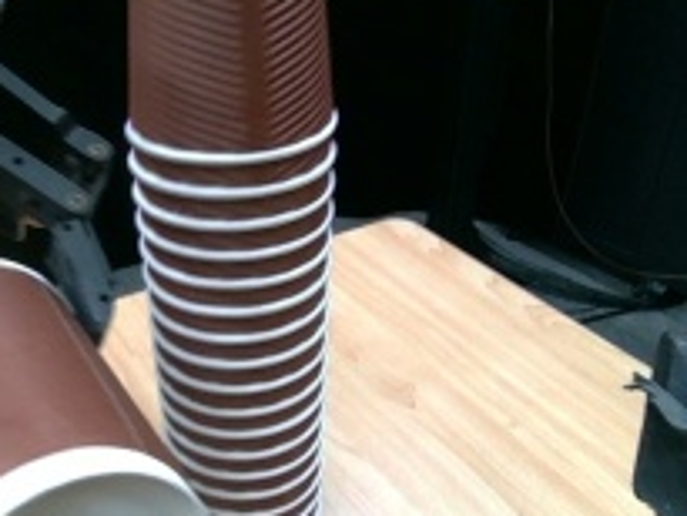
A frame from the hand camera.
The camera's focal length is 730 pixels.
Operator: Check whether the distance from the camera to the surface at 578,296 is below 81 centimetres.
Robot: no
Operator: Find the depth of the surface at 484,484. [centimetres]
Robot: 48.1 centimetres
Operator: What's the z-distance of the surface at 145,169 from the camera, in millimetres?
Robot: 293 millimetres
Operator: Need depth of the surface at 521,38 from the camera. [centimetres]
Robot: 168.4 centimetres
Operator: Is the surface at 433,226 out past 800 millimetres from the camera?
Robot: yes
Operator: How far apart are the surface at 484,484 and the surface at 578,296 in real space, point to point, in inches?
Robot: 60.0 inches
